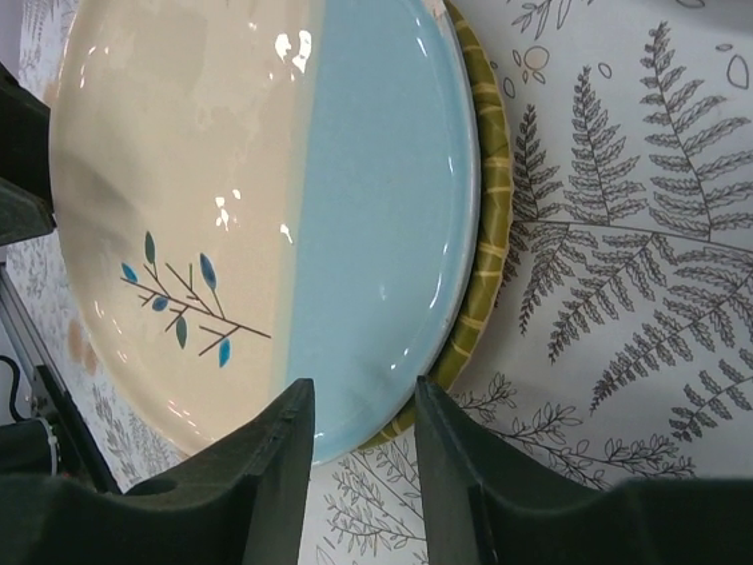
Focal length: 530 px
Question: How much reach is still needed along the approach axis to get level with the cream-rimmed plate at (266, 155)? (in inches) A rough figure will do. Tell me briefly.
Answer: 3 in from the fingertips.

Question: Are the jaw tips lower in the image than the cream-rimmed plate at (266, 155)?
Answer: Yes.

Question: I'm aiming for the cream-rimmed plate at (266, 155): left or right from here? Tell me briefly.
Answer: Hmm, left.

